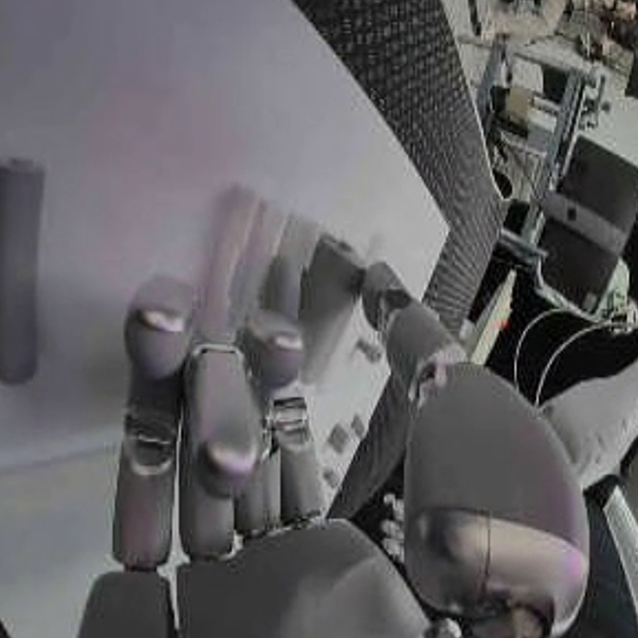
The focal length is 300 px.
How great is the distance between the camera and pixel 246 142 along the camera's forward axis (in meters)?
0.112

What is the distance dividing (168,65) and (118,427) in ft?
0.383

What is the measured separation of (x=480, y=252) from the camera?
1.754 ft

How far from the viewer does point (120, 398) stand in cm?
10.9

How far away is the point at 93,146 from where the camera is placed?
0.072 m

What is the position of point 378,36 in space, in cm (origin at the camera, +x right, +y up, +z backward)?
(3.3, 13.0, -14.2)

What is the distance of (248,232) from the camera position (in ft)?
0.429

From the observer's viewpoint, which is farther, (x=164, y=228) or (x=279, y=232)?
(x=279, y=232)

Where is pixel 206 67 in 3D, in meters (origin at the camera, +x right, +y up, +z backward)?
(-0.039, 0.072, -0.088)

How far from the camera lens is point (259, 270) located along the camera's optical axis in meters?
0.143

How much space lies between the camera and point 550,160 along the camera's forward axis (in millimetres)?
872

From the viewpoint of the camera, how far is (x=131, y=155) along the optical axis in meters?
0.082

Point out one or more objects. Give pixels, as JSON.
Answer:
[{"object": "bar", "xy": [14, 266]}]

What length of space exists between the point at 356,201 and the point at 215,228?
96mm

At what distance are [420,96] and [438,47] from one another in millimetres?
40

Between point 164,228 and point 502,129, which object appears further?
point 502,129

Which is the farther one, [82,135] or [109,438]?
[109,438]

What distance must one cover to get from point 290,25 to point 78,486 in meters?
0.185
